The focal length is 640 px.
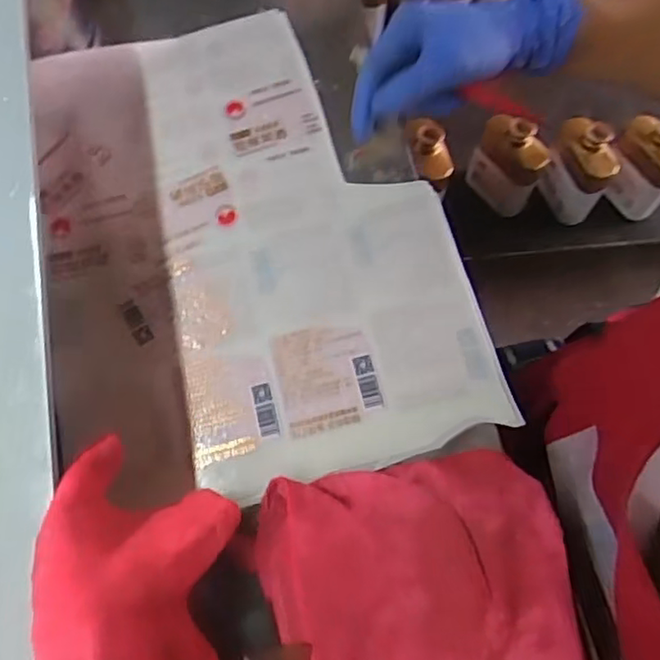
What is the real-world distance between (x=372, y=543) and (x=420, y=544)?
0.027m

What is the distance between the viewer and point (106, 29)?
1.864 feet

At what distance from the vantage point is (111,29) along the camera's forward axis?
1.875ft

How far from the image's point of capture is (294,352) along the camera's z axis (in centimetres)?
45.4

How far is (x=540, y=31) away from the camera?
397 millimetres

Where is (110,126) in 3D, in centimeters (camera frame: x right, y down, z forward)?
(-18.1, -16.7, 52.4)

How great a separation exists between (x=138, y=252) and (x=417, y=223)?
212 millimetres

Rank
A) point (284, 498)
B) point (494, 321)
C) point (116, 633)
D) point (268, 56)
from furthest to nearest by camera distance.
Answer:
point (494, 321) > point (268, 56) > point (284, 498) > point (116, 633)

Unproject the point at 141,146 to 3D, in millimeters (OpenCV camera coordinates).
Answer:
(-154, -149, 519)

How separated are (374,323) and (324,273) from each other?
5.4 centimetres

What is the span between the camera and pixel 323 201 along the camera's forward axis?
492 millimetres

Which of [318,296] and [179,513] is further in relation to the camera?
[318,296]

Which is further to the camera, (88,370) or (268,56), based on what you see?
(268,56)

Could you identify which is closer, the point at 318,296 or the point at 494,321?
the point at 318,296

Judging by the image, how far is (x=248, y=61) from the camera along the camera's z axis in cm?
53.1

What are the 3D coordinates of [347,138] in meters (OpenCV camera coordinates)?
(0.014, -0.152, 0.505)

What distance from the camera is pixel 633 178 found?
1.031 m

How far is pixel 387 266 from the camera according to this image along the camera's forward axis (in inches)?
18.46

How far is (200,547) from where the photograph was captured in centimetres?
32.7

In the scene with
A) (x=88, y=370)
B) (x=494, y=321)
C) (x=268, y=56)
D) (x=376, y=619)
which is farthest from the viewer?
(x=494, y=321)

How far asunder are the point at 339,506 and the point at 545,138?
2.515ft

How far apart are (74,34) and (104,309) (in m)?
0.252

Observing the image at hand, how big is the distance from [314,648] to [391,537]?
0.240 feet
